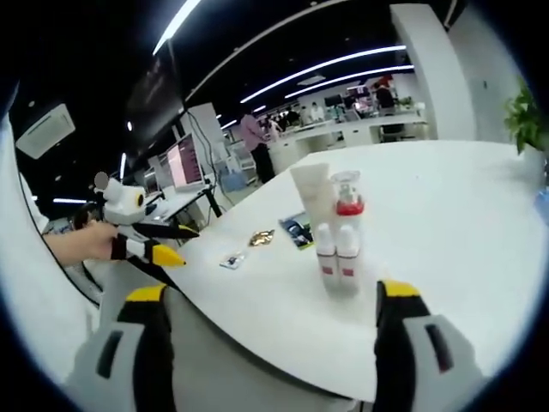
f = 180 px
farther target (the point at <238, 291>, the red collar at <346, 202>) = the point at <238, 291>
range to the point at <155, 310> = 6.6cm
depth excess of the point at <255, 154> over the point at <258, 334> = 288.6cm
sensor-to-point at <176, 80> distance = 43.3cm
